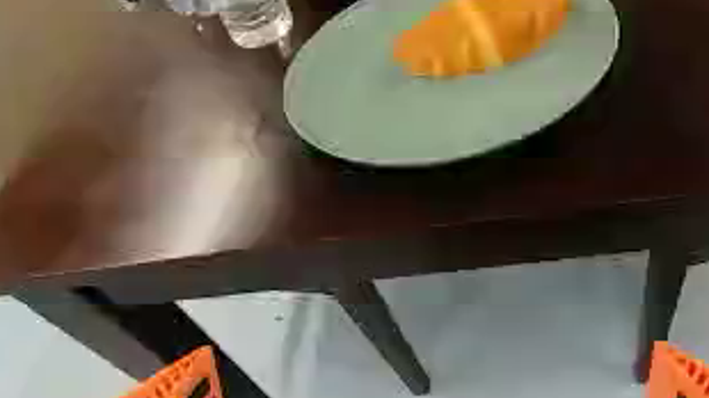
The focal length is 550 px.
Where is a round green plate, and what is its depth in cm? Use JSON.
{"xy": [367, 106], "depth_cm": 40.2}
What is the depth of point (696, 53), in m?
0.371
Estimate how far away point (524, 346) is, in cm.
102.4
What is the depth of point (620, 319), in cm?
101.6
